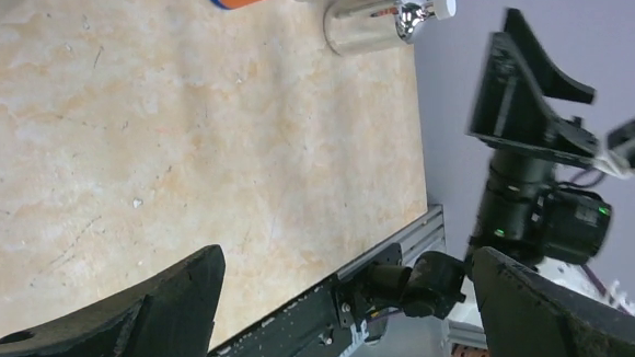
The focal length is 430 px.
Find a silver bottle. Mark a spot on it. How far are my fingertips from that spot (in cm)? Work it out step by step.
Where the fingertips would meet: at (348, 258), depth ≈ 14.9 cm
Silver bottle: at (382, 19), depth ≈ 52.7 cm
Ahead = object depth - fingertip depth = 52.7 - 14.9 = 37.8 cm
Right of the fingertips ≈ 4.4 cm
Down from the fingertips ≈ -24.7 cm
Total distance = √(ahead² + right² + down²) = √(37.8² + 4.4² + (-24.7)²) = 45.4 cm
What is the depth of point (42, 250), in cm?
30.5
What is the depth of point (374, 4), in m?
0.526
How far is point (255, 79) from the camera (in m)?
0.473
